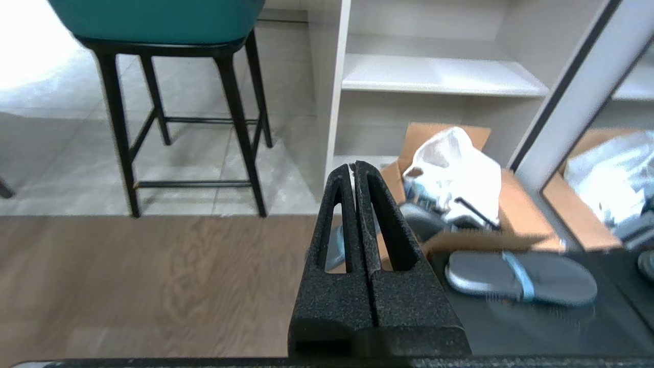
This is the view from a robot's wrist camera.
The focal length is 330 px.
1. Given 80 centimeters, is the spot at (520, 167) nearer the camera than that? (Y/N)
N
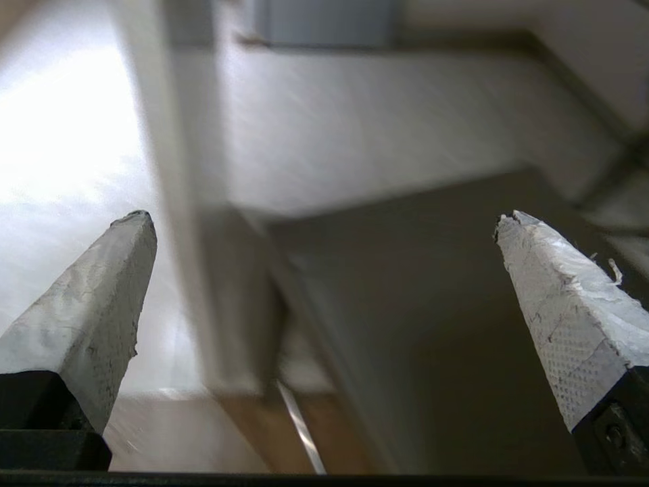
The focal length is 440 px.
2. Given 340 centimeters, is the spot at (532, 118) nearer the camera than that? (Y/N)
Y
